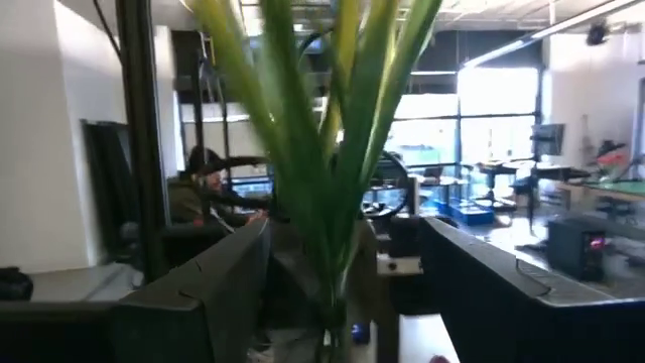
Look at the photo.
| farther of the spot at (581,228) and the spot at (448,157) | The spot at (448,157) |
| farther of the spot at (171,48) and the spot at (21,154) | The spot at (171,48) |
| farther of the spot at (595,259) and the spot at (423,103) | The spot at (423,103) |
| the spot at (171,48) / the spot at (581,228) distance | 4.71 meters |
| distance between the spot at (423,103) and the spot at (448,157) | 0.85 meters |
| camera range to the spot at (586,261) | 2.87 meters |
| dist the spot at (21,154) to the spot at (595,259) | 5.56 meters |
